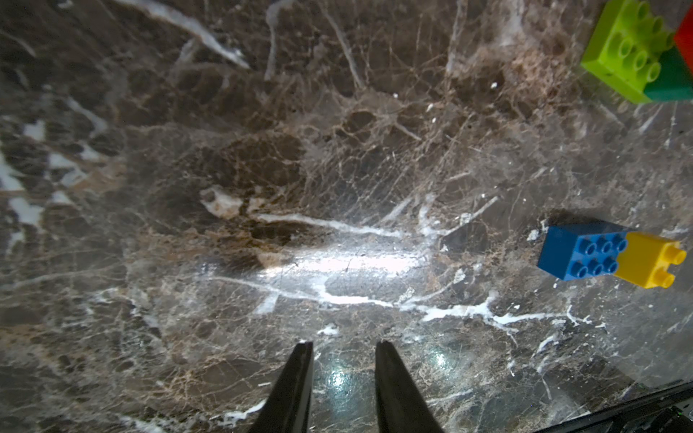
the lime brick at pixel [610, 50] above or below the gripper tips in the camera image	above
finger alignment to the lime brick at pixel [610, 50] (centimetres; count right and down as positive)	(14.9, -10.5)
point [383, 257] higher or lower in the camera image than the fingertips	higher
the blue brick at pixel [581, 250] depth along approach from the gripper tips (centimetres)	7.2
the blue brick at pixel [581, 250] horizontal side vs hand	right
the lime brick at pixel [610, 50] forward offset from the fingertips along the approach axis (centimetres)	9.7
